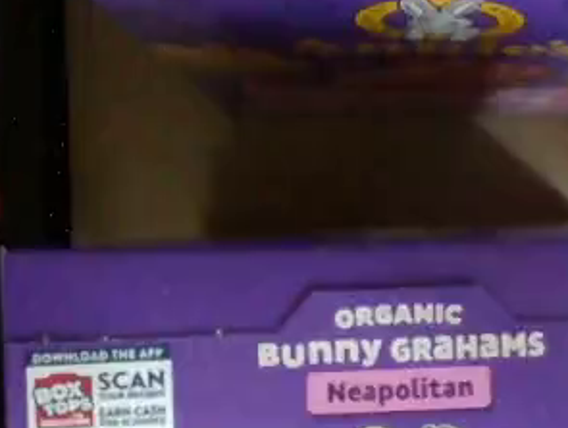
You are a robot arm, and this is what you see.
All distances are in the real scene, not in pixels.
- How far would I have to move to get from the spot at x=534, y=336 to the spot at x=133, y=164 in a straight line?
- 24.2 cm
- How far would I have to move to get from the spot at x=480, y=112 to the spot at x=128, y=145 in a straight line?
- 12.4 cm
- How far would I have to move to get from the spot at x=459, y=380 to the spot at x=172, y=311 in a straight line?
- 5.1 cm
- What's the z-distance of the spot at x=133, y=164 from the camera?
- 41.4 cm
- Would you say the spot at x=172, y=311 lies more than 10 cm from where the camera is?
- Yes
- How far away from the viewer does the spot at x=480, y=112 sit?
- 38.1 cm
